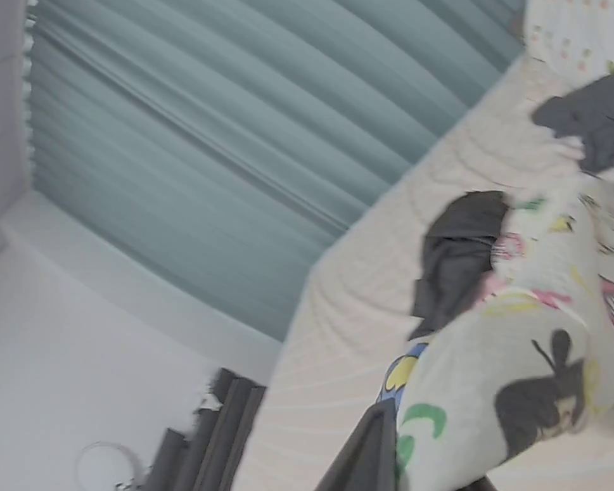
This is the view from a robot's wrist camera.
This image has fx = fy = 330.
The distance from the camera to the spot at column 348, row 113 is 1.46 m.
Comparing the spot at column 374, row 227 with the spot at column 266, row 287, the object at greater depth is the spot at column 266, row 287.
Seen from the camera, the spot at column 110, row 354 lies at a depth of 2.70 m.
